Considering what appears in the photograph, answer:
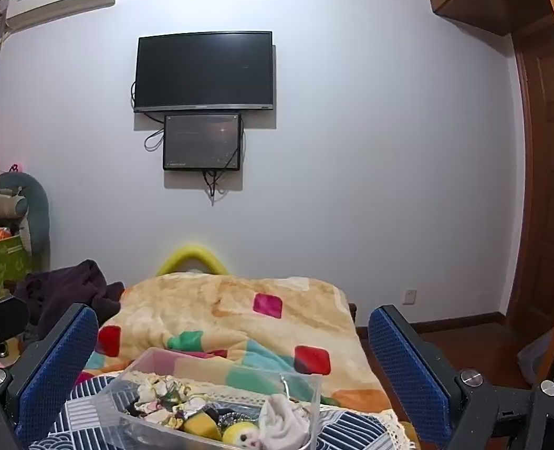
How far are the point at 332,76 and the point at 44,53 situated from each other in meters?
1.779

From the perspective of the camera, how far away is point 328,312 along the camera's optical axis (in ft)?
3.063

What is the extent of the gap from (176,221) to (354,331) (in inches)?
44.47

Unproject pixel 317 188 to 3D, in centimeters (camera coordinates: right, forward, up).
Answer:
(21.7, 169.3, 18.8)

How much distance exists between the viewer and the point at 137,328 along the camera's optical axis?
75.3 cm

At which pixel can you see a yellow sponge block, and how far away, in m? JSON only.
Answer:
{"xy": [201, 425], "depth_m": 0.299}

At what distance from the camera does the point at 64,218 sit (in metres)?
1.603

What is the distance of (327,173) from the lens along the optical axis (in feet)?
5.526

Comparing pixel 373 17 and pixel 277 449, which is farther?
pixel 373 17

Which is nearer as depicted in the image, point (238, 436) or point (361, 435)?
point (238, 436)

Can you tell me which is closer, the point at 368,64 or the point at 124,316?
the point at 124,316

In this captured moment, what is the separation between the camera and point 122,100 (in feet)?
5.057

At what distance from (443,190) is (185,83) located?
1.561m

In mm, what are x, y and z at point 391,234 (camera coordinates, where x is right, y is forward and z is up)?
(652, 1765, -54)

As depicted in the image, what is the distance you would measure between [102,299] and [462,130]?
2038mm

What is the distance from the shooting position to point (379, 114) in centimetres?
165.8

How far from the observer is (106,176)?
1.595m

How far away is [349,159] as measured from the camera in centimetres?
168.2
